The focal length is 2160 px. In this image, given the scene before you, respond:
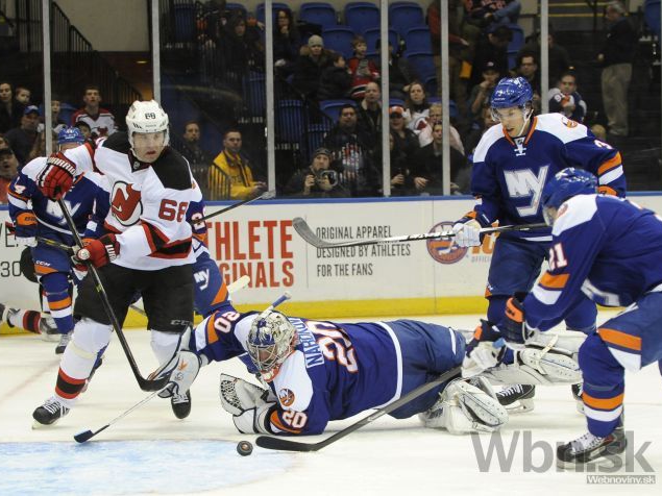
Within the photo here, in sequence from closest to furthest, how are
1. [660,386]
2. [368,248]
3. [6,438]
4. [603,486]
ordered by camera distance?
[603,486], [6,438], [660,386], [368,248]

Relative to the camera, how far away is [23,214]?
11760 mm

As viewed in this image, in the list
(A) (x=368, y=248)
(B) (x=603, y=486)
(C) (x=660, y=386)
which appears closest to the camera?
(B) (x=603, y=486)

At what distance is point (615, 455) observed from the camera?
663 centimetres

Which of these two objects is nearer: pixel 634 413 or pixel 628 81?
pixel 634 413

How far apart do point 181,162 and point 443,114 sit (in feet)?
22.4

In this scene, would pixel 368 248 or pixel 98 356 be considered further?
pixel 368 248

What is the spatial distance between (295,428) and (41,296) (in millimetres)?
5979

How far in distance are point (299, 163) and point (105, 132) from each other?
4.34 feet

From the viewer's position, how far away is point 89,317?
798 centimetres

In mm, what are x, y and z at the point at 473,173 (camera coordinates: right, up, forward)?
(600, 313, 9065)

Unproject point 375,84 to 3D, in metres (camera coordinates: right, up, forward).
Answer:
(0.31, 1.12, 14.80)

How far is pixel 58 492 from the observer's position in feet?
20.8

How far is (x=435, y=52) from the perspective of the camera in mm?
15066

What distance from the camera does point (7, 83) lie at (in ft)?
46.3

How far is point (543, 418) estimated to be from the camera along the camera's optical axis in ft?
27.1

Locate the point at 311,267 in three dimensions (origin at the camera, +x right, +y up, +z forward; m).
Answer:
(-0.13, -0.13, 14.12)

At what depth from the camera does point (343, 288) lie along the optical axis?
1419 centimetres

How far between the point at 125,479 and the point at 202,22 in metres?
8.43

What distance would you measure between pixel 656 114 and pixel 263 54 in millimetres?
2841

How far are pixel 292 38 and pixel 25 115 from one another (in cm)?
201

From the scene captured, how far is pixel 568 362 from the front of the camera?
8.03m

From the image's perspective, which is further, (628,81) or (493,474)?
(628,81)
